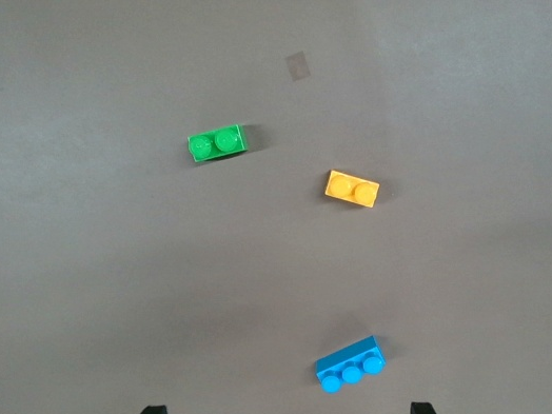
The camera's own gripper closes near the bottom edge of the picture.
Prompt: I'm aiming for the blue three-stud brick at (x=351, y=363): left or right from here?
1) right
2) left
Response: 1

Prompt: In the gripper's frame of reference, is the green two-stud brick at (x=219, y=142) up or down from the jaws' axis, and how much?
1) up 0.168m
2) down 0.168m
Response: 1

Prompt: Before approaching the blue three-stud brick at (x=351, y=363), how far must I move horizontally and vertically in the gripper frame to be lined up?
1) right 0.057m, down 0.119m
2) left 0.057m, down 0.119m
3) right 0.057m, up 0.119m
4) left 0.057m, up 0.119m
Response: 1

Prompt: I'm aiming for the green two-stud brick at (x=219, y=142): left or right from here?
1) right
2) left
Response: 2

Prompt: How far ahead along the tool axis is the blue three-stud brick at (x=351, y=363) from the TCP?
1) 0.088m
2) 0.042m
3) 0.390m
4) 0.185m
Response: 3

